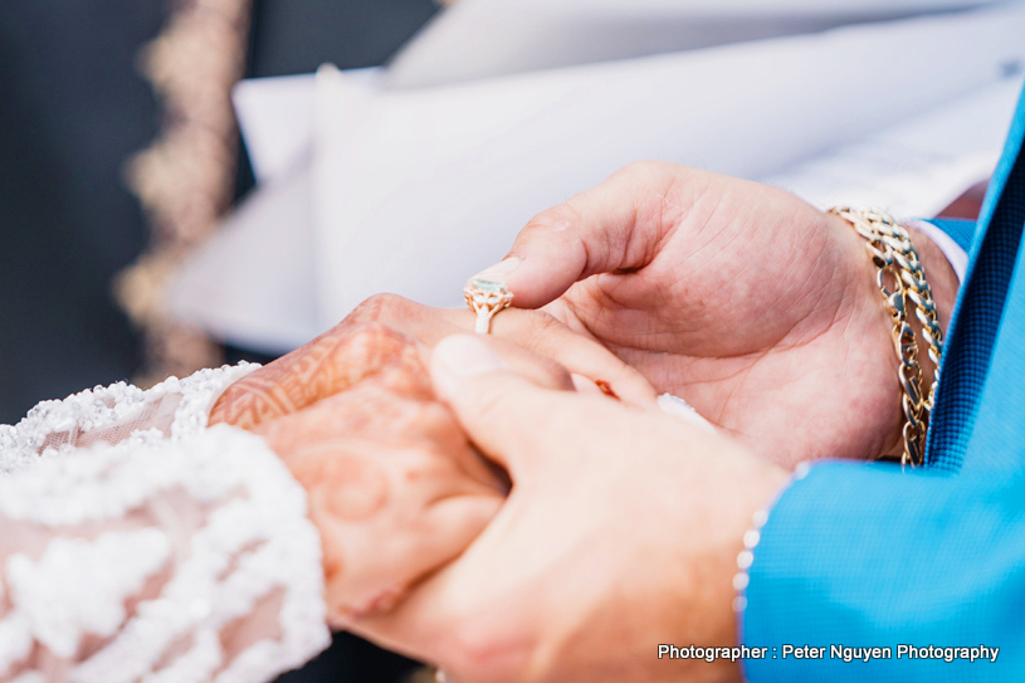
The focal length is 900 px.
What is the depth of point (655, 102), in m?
0.295
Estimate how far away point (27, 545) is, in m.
0.138
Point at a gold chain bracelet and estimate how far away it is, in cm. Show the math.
Position in the image: (897, 299)
Endpoints: (882, 211), (922, 463)
Apparent size = √((922 - 882)² + (463 - 211)²) = 255 px
Real size ≈ 6.8 cm
Depth = focal length × real size / apparent size = 900 × 6.8 / 255 = 24.0 cm
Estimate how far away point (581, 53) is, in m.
0.313
